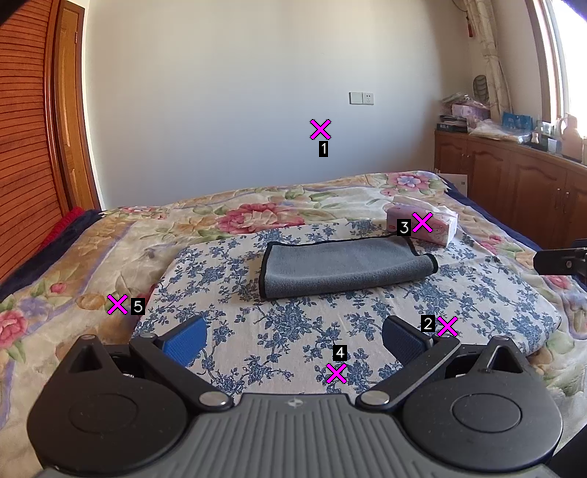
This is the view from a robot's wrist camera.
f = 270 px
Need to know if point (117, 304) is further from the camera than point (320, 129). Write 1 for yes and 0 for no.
0
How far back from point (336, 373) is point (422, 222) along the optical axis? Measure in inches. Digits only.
10.5
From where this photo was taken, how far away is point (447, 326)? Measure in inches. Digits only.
12.5
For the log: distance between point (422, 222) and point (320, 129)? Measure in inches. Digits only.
52.2
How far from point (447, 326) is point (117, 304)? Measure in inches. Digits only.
22.4
